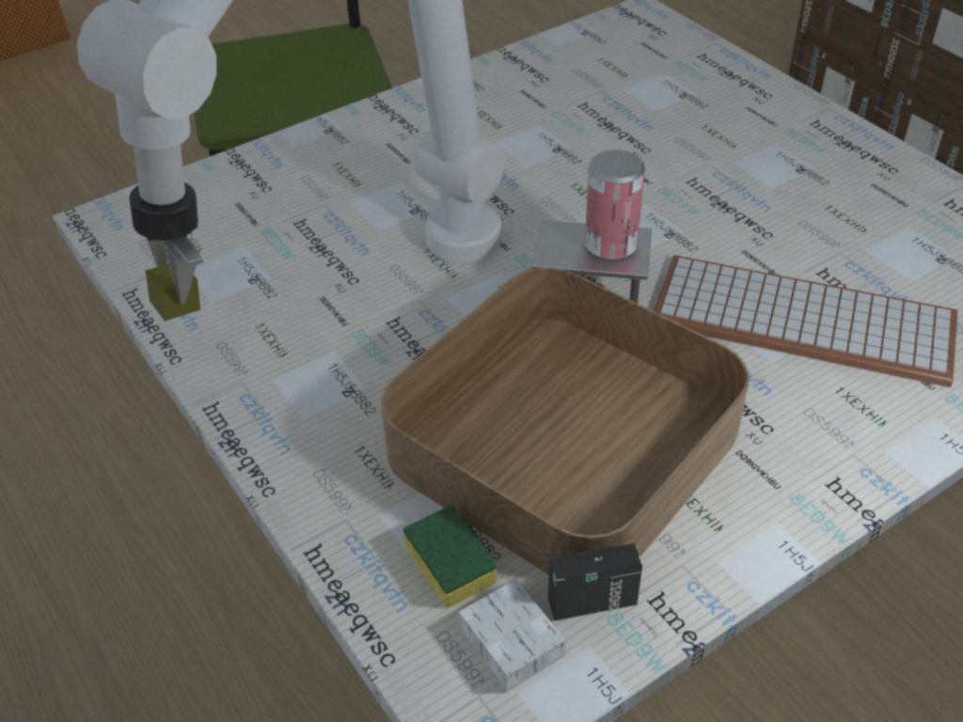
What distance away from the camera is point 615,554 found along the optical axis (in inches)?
41.71

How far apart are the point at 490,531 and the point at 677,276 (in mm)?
463

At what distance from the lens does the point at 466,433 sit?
126.2cm

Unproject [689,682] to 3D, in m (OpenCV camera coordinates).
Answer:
(0.364, 0.562, 1.931)

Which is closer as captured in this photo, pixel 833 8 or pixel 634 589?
pixel 634 589

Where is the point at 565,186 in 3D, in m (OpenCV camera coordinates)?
(0.121, -0.252, 1.597)

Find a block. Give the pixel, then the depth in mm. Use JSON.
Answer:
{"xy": [168, 295], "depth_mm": 1076}

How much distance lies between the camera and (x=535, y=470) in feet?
4.01

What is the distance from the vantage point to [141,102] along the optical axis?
91.2 centimetres

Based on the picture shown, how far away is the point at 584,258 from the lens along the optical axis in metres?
1.37

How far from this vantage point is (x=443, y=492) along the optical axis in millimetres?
1171

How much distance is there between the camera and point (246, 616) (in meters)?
2.05

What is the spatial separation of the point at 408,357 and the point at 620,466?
0.30 metres

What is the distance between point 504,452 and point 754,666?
37.40 inches

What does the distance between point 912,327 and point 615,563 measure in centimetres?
54.7

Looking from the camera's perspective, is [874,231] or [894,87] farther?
[894,87]

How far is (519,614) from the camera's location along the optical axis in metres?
1.06

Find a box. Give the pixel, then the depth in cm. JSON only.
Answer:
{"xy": [594, 581], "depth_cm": 105.3}

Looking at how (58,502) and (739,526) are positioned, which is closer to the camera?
(739,526)
